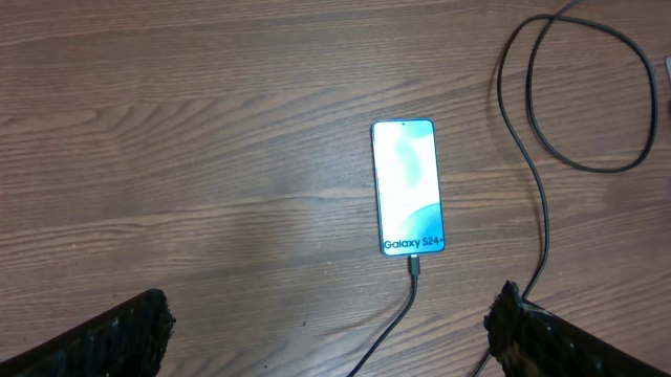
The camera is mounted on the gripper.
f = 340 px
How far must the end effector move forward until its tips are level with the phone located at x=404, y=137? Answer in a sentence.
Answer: The along-axis distance from the fingertips to the phone located at x=404, y=137 works out to 31.7 centimeters.
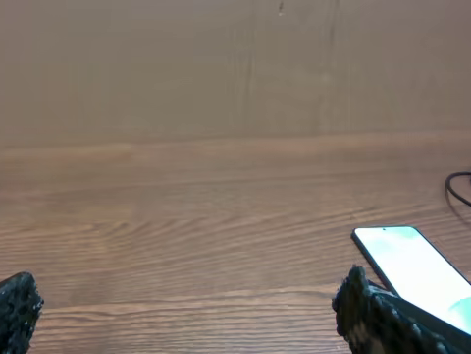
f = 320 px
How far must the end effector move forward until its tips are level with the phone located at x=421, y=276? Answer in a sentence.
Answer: The along-axis distance from the fingertips to the phone located at x=421, y=276 works out to 16.4 centimeters.
